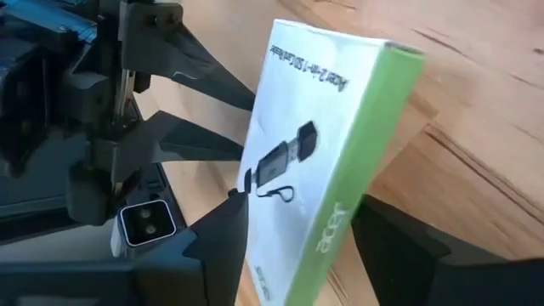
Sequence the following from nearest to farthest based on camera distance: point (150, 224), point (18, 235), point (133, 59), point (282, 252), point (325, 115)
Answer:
1. point (325, 115)
2. point (282, 252)
3. point (133, 59)
4. point (150, 224)
5. point (18, 235)

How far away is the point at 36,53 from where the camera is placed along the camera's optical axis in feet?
0.36

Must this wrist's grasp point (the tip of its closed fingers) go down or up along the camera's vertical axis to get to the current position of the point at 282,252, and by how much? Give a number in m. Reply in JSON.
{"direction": "down", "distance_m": 0.018}

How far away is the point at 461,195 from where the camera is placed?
91 millimetres

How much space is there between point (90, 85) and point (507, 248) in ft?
0.55

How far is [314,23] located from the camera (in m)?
0.13

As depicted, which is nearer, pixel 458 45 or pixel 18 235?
pixel 458 45

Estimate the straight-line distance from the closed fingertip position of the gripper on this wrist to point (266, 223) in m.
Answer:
0.02

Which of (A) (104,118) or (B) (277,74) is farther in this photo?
(A) (104,118)

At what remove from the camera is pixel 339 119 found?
7.7 cm

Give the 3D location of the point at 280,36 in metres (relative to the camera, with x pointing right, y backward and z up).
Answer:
(0.001, -0.109, 0.047)

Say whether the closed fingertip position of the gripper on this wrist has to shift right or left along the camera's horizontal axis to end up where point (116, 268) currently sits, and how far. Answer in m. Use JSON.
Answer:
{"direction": "left", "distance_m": 0.031}

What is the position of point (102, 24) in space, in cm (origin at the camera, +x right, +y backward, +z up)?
(-7.8, -12.1, 5.8)

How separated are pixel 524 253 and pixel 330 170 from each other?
62 millimetres

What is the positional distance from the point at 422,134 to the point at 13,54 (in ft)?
0.52

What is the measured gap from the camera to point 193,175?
24.8cm

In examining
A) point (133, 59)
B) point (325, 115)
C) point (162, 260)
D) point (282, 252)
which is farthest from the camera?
point (133, 59)

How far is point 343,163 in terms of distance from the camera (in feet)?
0.25

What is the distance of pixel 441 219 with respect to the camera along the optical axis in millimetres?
96

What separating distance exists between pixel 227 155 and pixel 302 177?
0.08m

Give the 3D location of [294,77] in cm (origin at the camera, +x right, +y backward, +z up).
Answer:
(0.6, -9.8, 2.7)

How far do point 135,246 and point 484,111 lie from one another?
261 mm

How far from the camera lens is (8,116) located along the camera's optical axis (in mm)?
109

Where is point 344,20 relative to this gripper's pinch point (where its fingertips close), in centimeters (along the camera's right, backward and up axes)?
(1.8, -0.8, 7.6)

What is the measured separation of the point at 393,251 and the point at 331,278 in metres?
0.07

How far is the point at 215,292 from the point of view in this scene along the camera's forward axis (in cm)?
6.6
